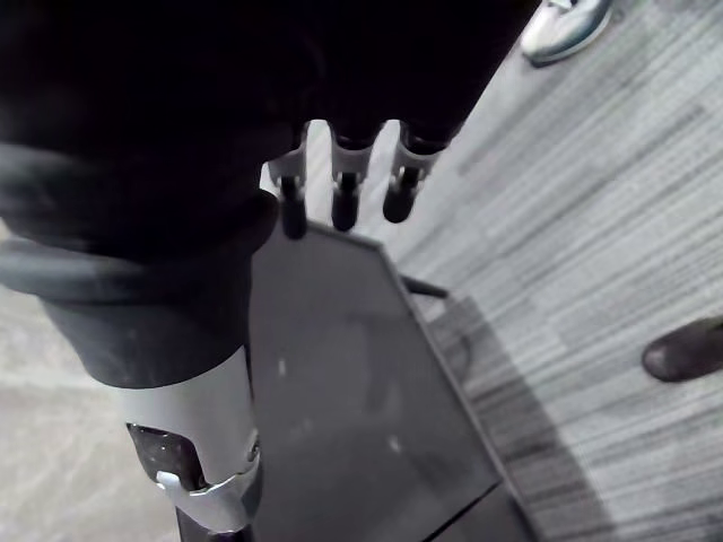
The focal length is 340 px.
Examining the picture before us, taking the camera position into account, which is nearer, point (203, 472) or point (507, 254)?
point (203, 472)

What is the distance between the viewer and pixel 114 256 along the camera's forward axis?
4.5 cm

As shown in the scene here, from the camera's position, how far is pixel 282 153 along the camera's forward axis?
0.060 m

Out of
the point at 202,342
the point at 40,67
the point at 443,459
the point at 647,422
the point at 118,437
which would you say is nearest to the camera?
the point at 40,67

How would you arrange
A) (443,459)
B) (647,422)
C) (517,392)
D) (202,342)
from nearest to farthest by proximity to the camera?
1. (202,342)
2. (443,459)
3. (647,422)
4. (517,392)

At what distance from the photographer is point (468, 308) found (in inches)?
27.77

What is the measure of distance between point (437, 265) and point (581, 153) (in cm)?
32.5

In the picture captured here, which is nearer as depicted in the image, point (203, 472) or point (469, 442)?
point (203, 472)

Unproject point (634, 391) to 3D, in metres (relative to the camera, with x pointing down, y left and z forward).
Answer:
(0.163, -0.421, 0.511)

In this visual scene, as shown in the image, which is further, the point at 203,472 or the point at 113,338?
the point at 203,472

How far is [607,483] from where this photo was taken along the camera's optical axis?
20.46 inches

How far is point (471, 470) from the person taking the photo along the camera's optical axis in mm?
406

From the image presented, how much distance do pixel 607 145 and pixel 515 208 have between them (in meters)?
0.165

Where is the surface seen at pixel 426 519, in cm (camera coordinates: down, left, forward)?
(22.5, -7.0, 32.4)

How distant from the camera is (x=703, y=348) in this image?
468 millimetres

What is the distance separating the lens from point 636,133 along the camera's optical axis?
21.47 inches

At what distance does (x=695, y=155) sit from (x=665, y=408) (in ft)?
1.210

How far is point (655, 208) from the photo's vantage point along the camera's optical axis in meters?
0.515

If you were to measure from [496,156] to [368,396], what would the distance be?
1.827 feet

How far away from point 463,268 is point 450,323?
12.1 cm

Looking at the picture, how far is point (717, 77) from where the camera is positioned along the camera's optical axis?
18.78 inches

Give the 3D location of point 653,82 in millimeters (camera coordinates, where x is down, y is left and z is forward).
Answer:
(-314, -475, 536)

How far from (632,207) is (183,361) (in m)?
0.677
